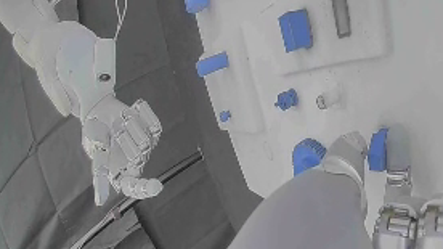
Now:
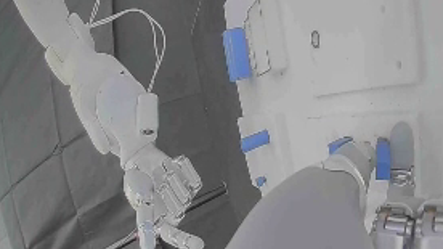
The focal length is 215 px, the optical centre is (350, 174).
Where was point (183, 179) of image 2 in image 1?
[141, 123]
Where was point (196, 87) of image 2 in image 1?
[166, 57]
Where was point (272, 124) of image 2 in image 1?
[230, 43]
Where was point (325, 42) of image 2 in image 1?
out of view
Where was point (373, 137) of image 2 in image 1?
out of view
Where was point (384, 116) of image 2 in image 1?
out of view
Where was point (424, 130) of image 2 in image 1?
out of view
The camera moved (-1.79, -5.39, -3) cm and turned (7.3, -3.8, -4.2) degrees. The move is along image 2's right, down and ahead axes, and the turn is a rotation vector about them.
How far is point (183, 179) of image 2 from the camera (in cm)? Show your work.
Same point in image 1: (141, 123)
Lens distortion: too large to triangulate
Depth by eye ≈ 26.8 cm
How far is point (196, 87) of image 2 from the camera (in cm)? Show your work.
Same point in image 1: (166, 57)
Lens distortion: too large to triangulate
Depth by eye ≈ 90.3 cm
